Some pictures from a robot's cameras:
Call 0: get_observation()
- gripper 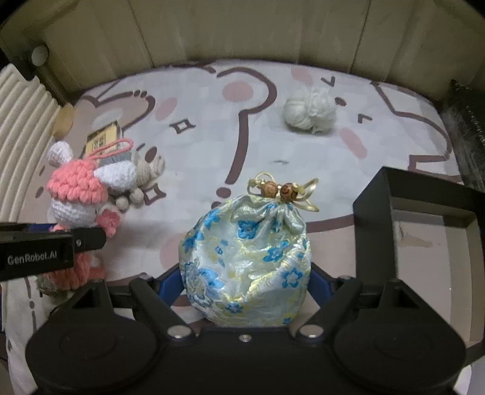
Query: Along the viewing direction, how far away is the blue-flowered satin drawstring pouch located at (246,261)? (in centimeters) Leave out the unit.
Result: 12.0
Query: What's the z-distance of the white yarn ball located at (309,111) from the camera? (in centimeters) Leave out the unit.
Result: 23.2
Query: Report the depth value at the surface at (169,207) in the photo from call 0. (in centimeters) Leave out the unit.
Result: 22.7
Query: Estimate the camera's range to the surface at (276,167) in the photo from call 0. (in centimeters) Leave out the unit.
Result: 23.9
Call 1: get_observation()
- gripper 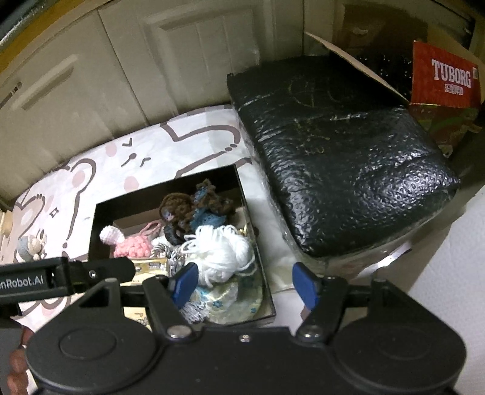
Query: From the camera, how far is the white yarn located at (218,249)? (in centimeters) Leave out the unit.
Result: 19.8
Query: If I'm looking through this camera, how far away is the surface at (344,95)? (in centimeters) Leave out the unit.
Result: 28.2
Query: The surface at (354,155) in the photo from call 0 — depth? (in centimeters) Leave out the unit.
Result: 24.5
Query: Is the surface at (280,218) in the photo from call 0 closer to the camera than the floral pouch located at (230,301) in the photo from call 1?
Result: Yep.
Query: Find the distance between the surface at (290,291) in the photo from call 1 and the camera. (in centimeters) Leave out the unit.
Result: 25.0
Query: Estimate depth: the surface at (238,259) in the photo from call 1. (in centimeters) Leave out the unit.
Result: 20.5
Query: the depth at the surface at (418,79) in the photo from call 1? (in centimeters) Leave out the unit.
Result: 22.9
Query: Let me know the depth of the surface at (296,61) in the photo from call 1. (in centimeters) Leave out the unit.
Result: 35.2
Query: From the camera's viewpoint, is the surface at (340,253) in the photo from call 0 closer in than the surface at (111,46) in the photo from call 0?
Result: Yep.
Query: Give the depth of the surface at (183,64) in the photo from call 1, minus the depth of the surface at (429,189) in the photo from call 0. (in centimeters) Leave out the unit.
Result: 17.4
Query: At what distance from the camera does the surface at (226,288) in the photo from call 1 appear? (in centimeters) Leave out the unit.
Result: 21.6
